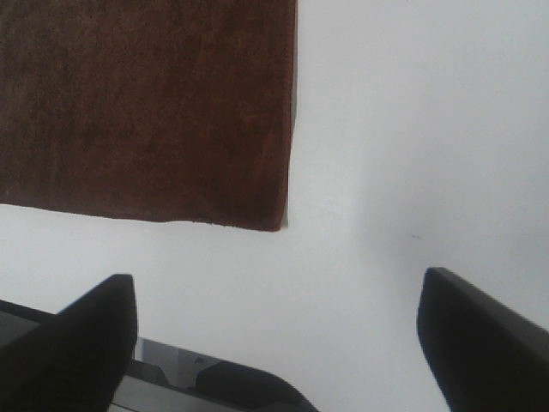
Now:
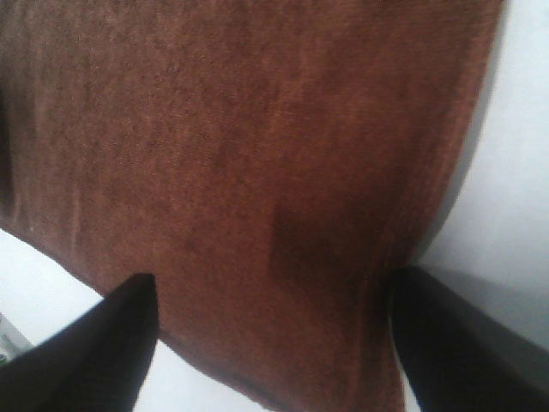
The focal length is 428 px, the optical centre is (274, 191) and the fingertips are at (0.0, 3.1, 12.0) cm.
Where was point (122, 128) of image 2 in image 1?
[95, 89]
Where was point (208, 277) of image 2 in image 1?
[164, 164]
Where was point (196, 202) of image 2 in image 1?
[153, 119]
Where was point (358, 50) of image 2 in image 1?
[239, 11]
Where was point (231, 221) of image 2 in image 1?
[177, 122]
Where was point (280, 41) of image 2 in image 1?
[200, 14]
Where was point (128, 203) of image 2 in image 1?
[101, 138]
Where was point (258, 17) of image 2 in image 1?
[187, 4]
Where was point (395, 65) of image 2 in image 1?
[257, 15]
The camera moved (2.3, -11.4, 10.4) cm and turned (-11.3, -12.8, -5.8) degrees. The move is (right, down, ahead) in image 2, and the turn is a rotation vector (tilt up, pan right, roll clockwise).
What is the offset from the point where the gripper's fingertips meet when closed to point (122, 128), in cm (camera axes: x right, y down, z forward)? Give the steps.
Same point in image 1: (95, 89)
Lens distortion: small
Without the rotation = (95, 89) rotated by (11.3, 12.8, 5.8) degrees = (206, -10)
Parallax in y = -10 - 128 = -138 px
Pixels from centre = -10 - 191 = -201 px
Depth = (focal length * move down - pixels from centre * move ahead) / parallax = (428 * (-11.4) - (-201) * 10.4) / (-138) = (-4879.2 - (-2090.4)) / (-138) = -2788.8 / (-138) = 20.2 cm
Right of the camera = (x - centre x) * depth / focal length = (122 - 274) * 20.2 / 428 = -7.2 cm
Down from the camera = (y - centre y) * depth / focal length = (128 - 191) * 20.2 / 428 = -3.0 cm
From the fingertips = (right, down, depth) - fingertips = (-7.2, -3.0, 20.2) - (0.0, 3.1, 12.0) = (-7.2, -6.1, 8.2) cm
Would the fingertips close on that exact spot? no
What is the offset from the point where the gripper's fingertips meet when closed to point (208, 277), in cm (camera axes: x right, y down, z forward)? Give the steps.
Same point in image 1: (164, 164)
Lens distortion: small
Without the rotation = (164, 164) rotated by (11.3, 12.8, 5.8) degrees = (268, 73)
Parallax in y = 73 - 277 = -204 px
Pixels from centre = 73 - 191 = -118 px
Depth = (focal length * move down - pixels from centre * move ahead) / parallax = (428 * (-11.4) - (-118) * 10.4) / (-204) = (-4879.2 - (-1227.2)) / (-204) = -3652 / (-204) = 17.9 cm
Right of the camera = (x - centre x) * depth / focal length = (208 - 274) * 17.9 / 428 = -2.8 cm
Down from the camera = (y - centre y) * depth / focal length = (277 - 191) * 17.9 / 428 = 3.6 cm
From the fingertips = (right, down, depth) - fingertips = (-2.8, 3.6, 17.9) - (0.0, 3.1, 12.0) = (-2.8, 0.5, 5.9) cm
Would the fingertips close on that exact spot? no
